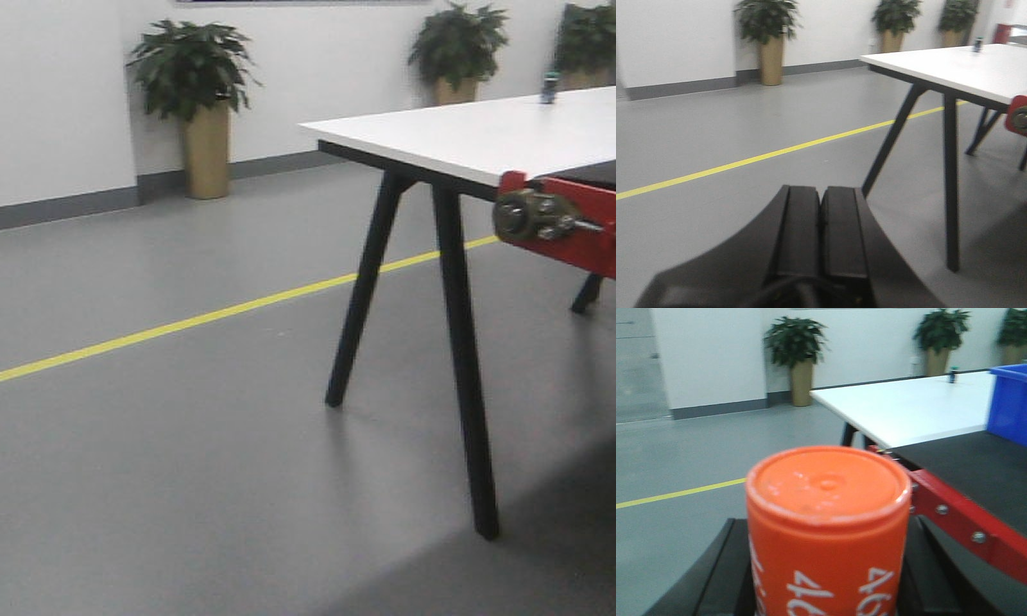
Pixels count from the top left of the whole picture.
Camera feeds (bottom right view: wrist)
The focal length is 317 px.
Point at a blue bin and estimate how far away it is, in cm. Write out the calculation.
Location: (1008, 401)
Opposite edges: (1006, 366), (1006, 438)
Span in pixels = 438 − 366 = 72 px
True span ≈ 19.2 cm
Distance from the camera = focal length × true span / span in pixels = 317 × 19.2 / 72 = 84.5 cm
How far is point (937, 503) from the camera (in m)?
0.65
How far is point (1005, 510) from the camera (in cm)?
58.8
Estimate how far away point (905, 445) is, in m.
0.88
